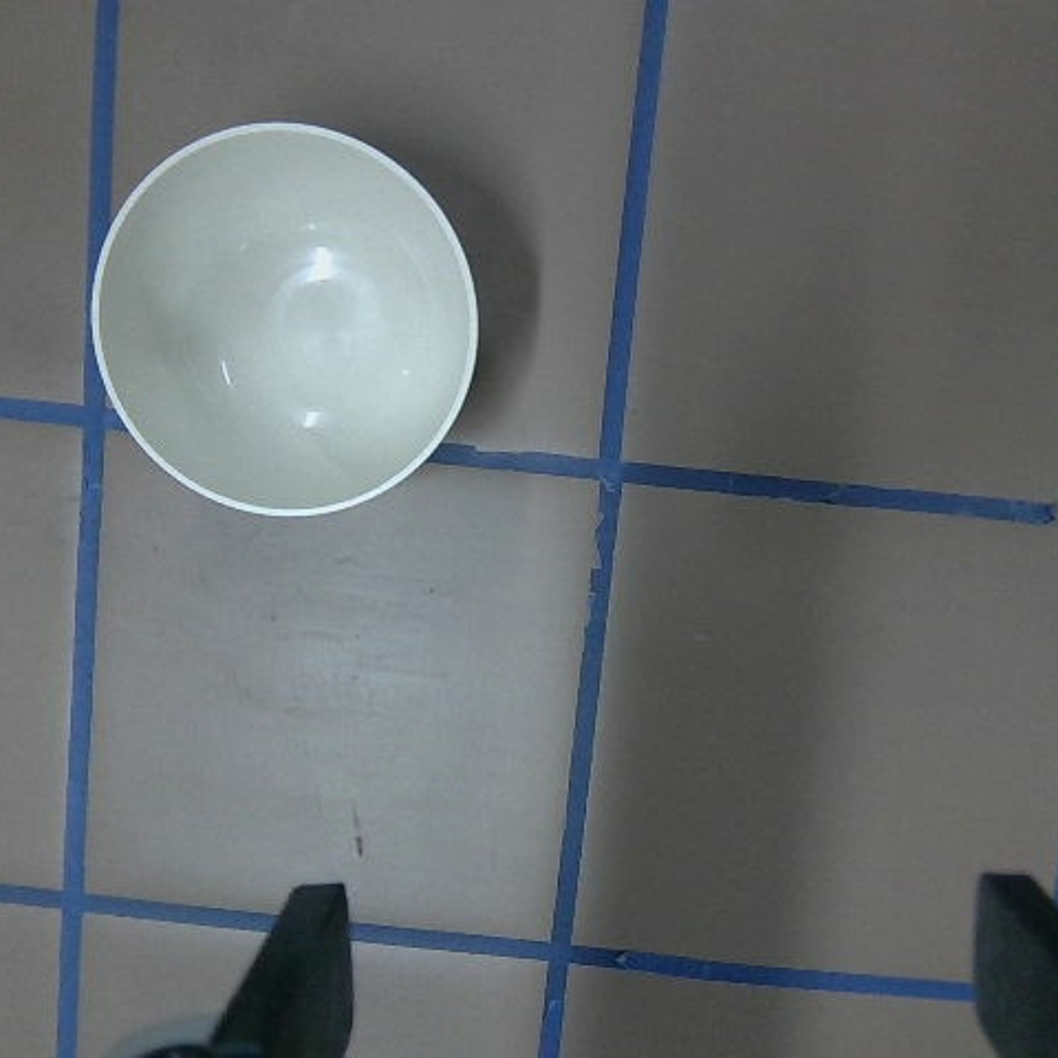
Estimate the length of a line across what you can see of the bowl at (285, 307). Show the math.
Physical size ≈ 15.2 cm
Edge pixels: (284, 124), (284, 514)
Size in pixels = 514 - 124 = 390 px
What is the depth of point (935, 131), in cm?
44.6
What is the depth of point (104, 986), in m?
0.505
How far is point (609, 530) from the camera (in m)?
0.472
